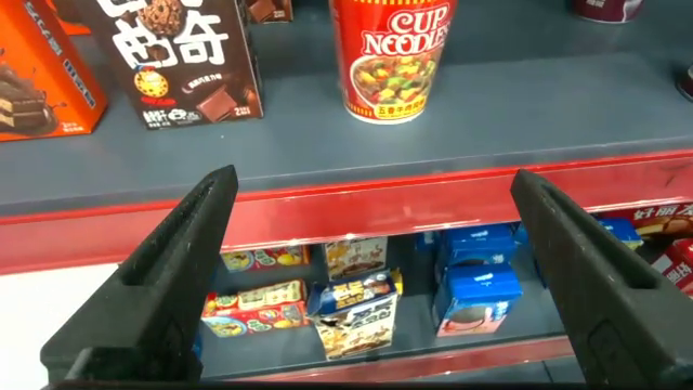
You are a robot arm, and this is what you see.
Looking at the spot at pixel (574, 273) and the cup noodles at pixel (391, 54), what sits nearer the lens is the spot at pixel (574, 273).
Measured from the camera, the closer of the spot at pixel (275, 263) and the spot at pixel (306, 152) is the spot at pixel (306, 152).
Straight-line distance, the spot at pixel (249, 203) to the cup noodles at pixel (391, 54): 4.9 inches.
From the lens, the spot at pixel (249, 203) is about 8.6 inches away.
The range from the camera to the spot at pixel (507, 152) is 9.1 inches.
